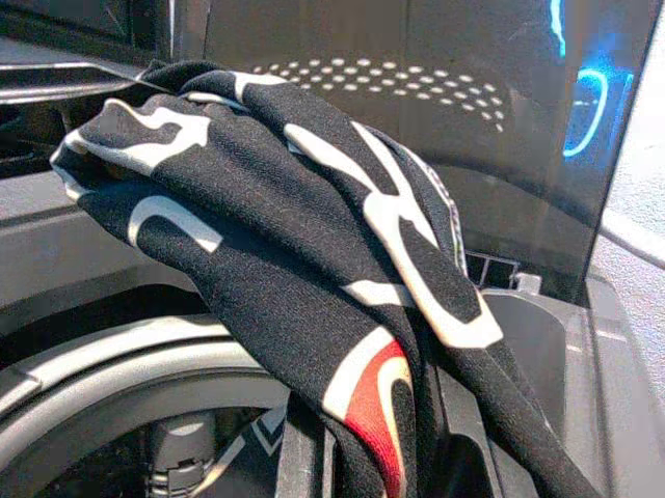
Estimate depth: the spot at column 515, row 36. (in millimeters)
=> Its depth is about 293 millimeters.
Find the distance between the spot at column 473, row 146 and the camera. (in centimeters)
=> 32.8 centimeters or so.
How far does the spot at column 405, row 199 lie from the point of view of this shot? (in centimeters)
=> It's 7.8 centimeters away.
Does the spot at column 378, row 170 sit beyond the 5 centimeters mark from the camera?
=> yes
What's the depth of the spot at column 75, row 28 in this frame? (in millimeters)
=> Somewhere near 505 millimeters.
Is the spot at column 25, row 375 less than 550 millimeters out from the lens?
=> yes
